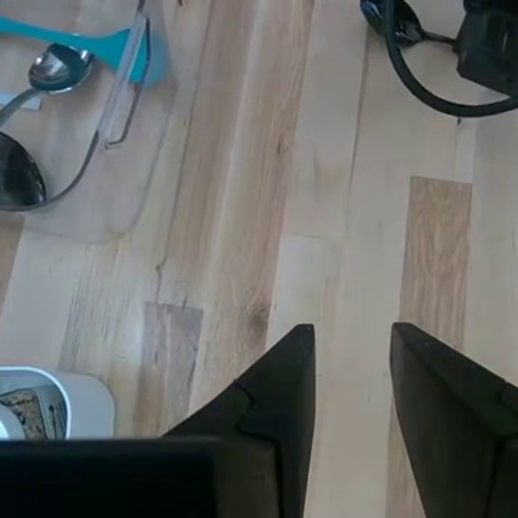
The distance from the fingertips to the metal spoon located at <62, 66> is 31.8cm.
